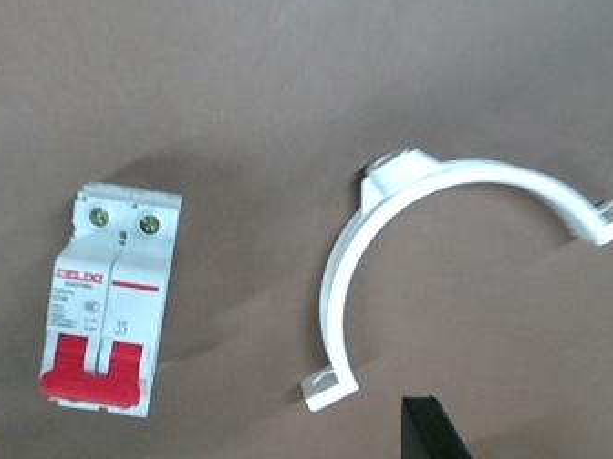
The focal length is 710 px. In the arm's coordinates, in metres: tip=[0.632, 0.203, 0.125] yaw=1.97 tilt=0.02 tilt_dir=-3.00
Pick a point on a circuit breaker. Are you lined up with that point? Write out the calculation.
Circuit breaker: at (106, 299)
Going straight down, the gripper lands at: (210, 269)
Offset right in the picture ~ -0.033 m
Offset up in the picture ~ 0.007 m (measured in the arm's xy plane; from this camera angle, the point appears below the landing spot)
Picture right, in the arm's axes = (cos(yaw), sin(yaw)) = (cos(1.97), sin(1.97)) = (-0.389, 0.921)
Picture up, in the arm's axes = (-sin(yaw), cos(yaw)) = (-0.921, -0.389)
Move = offset right * picture right + offset up * picture up = -0.033 * (-0.389, 0.921) + 0.007 * (-0.921, -0.389) = (0.006, -0.033) m
Target = tip + move = (0.632, 0.203) + (0.006, -0.033) = (0.638, 0.170) m
Distance to move = sqrt(0.006**2 + (-0.033)**2) = 0.034 m
Lined up (within 0.02 m)? 0.034 >= 0.02, so no
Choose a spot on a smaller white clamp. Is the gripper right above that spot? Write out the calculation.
Smaller white clamp: at (387, 193)
Going straight down, the gripper lands at: (210, 269)
Offset right in the picture ~ 0.070 m
Offset up in the picture ~ 0.033 m
Picture right, in the arm's axes = (cos(yaw), sin(yaw)) = (cos(1.97), sin(1.97)) = (-0.389, 0.921)
Picture up, in the arm's axes = (-sin(yaw), cos(yaw)) = (-0.921, -0.389)
Move = offset right * picture right + offset up * picture up = 0.070 * (-0.389, 0.921) + 0.033 * (-0.921, -0.389) = (-0.058, 0.052) m
Target = tip + move = (0.632, 0.203) + (-0.058, 0.052) = (0.574, 0.255) m
Distance to move = sqrt((-0.058)**2 + 0.052**2) = 0.078 m
Lined up (within 0.02 m)? 0.078 >= 0.02, so no
